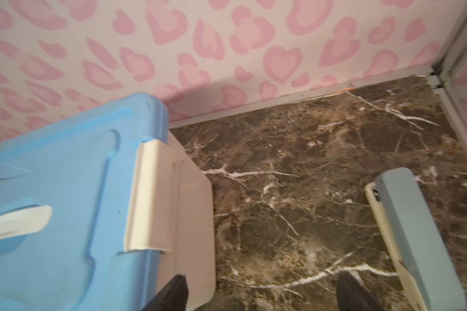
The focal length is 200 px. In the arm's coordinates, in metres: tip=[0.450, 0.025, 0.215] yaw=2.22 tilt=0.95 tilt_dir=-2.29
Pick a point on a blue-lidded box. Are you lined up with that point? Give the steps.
Blue-lidded box: at (74, 186)
Spot straight below the gripper: (297, 279)
Gap right in the picture ≈ -0.191 m
Gap up in the picture ≈ 0.079 m
Picture right, in the arm's axes = (cos(yaw), sin(yaw)) = (cos(2.22), sin(2.22)) = (-0.605, 0.797)
Picture up, in the arm's axes = (-sin(yaw), cos(yaw)) = (-0.797, -0.605)
Move = gap right × picture right + gap up × picture up = -0.191 × (-0.605, 0.797) + 0.079 × (-0.797, -0.605) = (0.053, -0.200) m
Goal = tip + move = (0.450, 0.025) + (0.053, -0.200) = (0.503, -0.175) m
Length of the move = √(0.053² + (-0.200)²) = 0.207 m
Lined up (within 0.02 m)? 0.207 ≥ 0.02, so no
